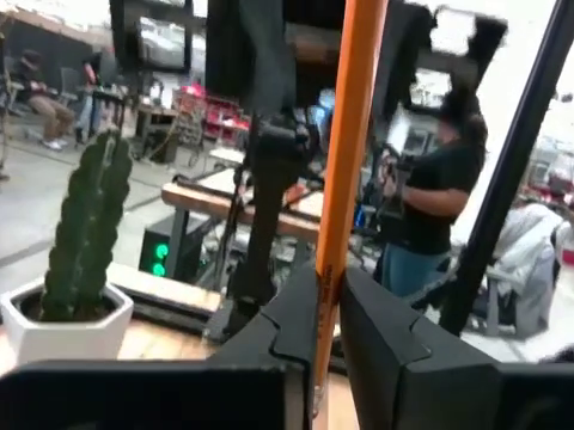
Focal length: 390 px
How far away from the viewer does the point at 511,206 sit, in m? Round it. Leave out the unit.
0.62
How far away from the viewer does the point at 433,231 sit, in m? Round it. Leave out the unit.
1.75
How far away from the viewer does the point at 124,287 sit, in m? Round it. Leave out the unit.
0.82
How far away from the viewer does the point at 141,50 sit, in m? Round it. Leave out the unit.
0.18
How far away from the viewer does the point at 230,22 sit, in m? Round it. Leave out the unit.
0.17
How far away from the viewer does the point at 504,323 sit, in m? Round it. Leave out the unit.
2.11
